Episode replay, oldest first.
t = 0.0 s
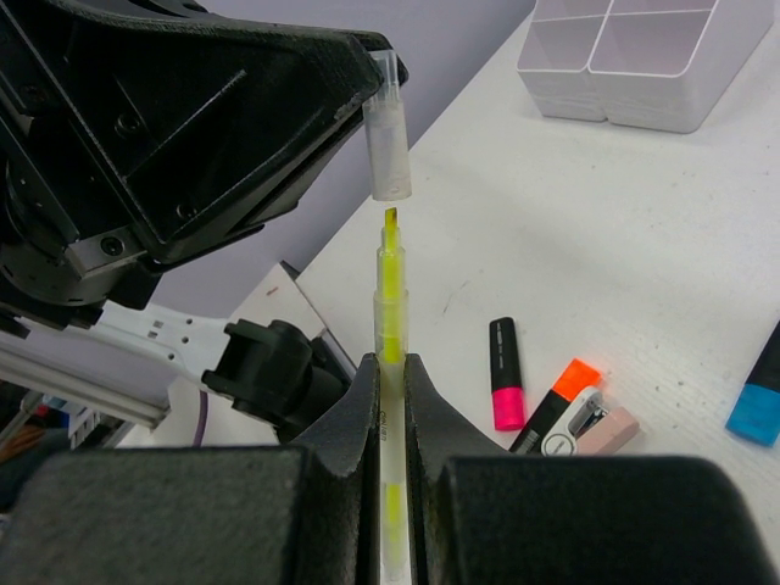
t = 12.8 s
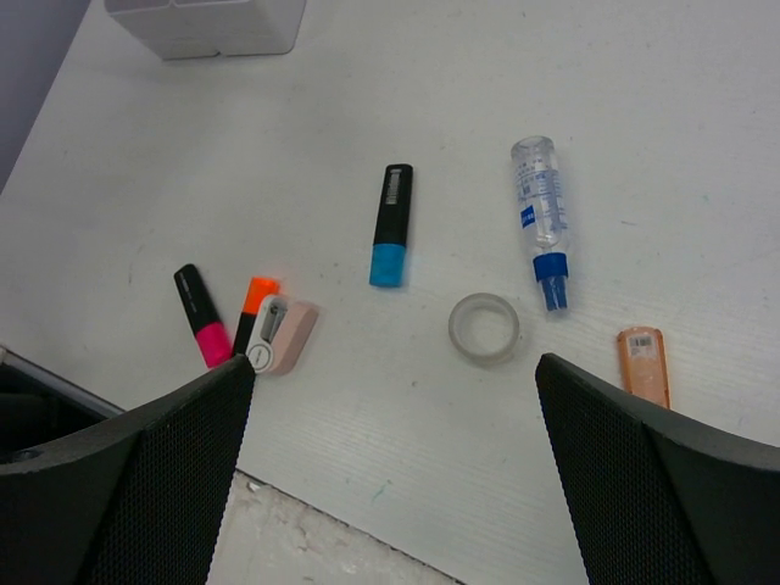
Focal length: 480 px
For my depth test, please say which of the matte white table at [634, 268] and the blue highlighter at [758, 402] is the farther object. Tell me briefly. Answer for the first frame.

The farther one is the matte white table.

